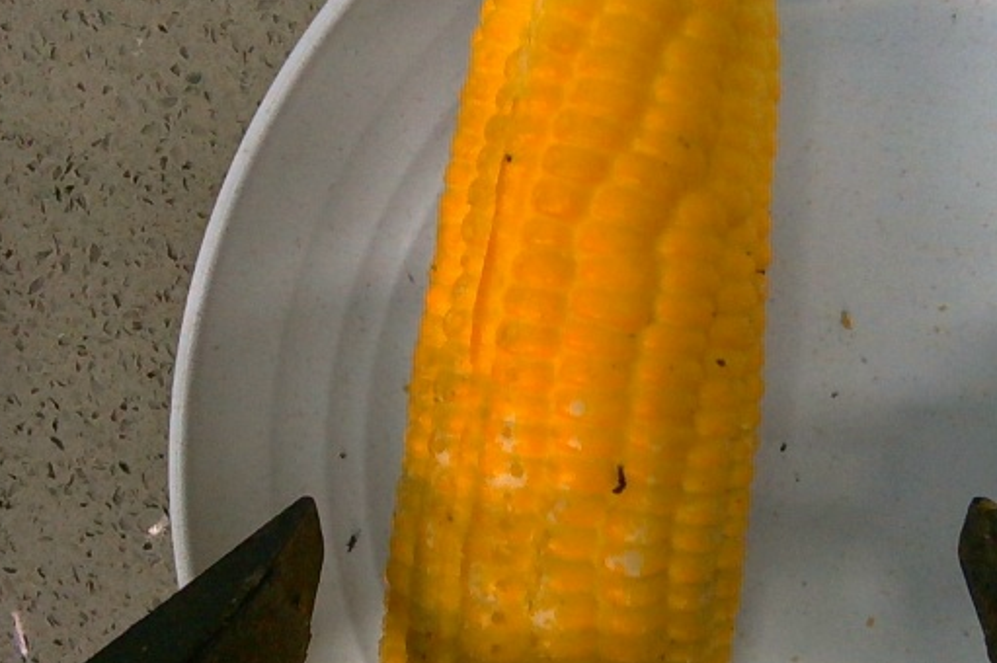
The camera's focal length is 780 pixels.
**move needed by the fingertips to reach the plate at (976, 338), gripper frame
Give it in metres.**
right by 0.059 / up by 0.008 / forward by 0.033

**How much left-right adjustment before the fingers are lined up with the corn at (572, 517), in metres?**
left by 0.007

